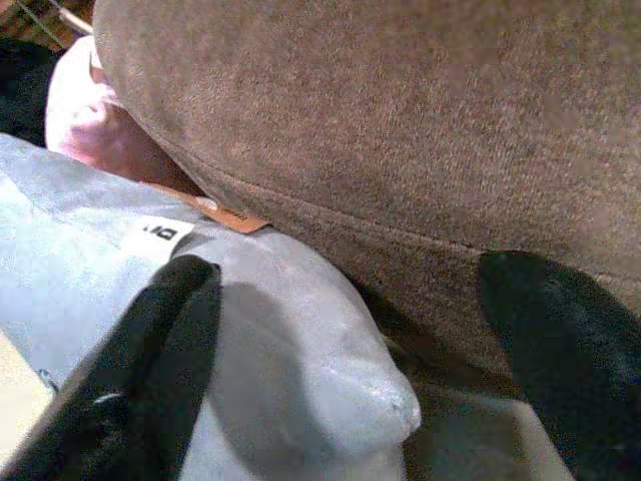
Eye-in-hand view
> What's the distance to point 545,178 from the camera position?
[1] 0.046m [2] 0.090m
[2]
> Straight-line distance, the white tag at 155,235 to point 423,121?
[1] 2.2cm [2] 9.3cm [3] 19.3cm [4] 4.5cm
[2]
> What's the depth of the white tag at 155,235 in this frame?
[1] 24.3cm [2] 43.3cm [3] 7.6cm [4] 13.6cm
[4]
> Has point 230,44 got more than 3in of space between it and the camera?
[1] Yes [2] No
[1]
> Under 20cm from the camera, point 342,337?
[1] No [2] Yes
[2]
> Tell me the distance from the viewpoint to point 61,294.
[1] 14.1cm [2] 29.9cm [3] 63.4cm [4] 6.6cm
[1]
